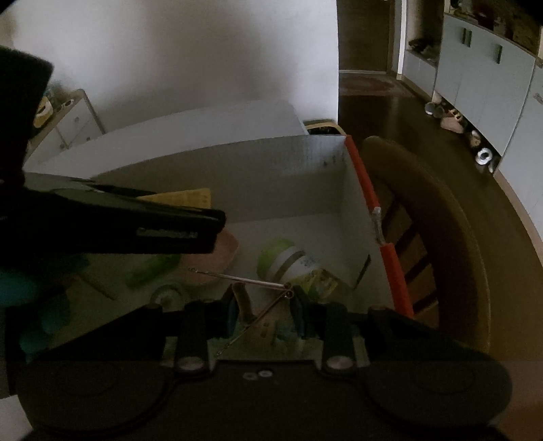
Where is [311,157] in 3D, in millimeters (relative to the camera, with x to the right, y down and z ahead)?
(40, -68, 223)

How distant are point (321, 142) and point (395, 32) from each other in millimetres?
2853

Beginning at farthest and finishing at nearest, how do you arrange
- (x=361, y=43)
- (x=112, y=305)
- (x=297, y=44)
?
(x=361, y=43), (x=297, y=44), (x=112, y=305)

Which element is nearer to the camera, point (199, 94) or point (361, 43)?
point (199, 94)

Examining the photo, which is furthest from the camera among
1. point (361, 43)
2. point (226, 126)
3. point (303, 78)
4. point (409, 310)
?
point (361, 43)

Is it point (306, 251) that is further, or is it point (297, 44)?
point (297, 44)

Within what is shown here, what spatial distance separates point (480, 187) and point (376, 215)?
5.584 ft

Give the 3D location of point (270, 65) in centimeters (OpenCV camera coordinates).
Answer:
(1.6, -75.4, 97.1)

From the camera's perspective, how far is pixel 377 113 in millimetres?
1762

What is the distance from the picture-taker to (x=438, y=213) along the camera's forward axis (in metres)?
0.249

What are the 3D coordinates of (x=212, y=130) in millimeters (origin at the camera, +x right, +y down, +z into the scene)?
(-101, -189, 437)

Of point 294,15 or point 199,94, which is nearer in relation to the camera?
point 294,15

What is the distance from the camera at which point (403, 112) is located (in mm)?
1758

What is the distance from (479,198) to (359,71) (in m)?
1.930

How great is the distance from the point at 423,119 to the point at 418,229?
2017mm

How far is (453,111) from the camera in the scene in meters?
1.506

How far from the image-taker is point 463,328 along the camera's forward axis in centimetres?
17.5

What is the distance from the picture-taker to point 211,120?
460mm

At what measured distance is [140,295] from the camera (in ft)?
0.828

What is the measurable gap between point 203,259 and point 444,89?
2.379 m

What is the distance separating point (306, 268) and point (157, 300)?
153 mm

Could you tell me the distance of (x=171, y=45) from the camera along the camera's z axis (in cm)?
83.5

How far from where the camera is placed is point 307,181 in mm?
246
